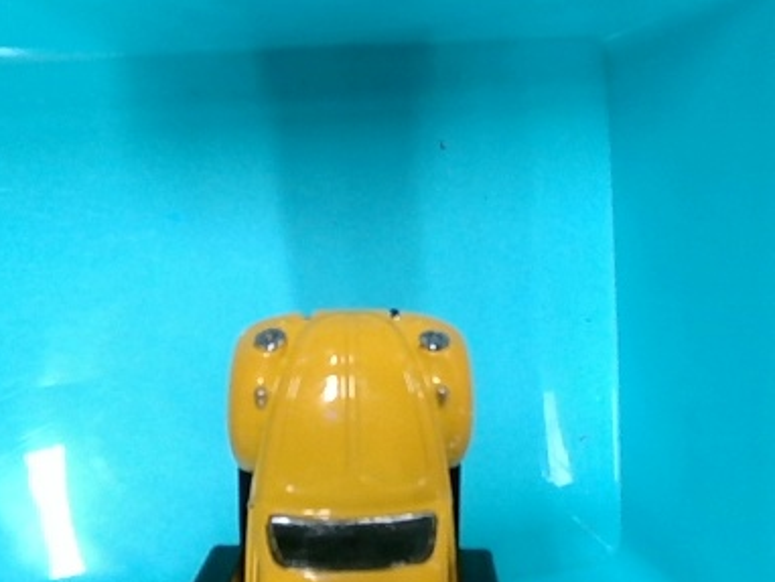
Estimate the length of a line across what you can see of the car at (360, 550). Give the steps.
Physical span ~ 3.7 cm
Endpoints: (244, 550), (455, 550)
Apparent span = 455 - 244 = 211 px
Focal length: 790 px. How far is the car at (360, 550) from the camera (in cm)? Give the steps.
Depth = focal length * physical span / apparent span = 790 * 3.7 / 211 = 13.9 cm
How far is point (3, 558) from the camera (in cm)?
26.9
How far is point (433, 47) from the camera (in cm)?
28.2
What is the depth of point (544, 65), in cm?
29.4
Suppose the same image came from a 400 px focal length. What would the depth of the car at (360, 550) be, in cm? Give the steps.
Depth = focal length * physical span / apparent span = 400 * 3.7 / 211 = 7.0 cm
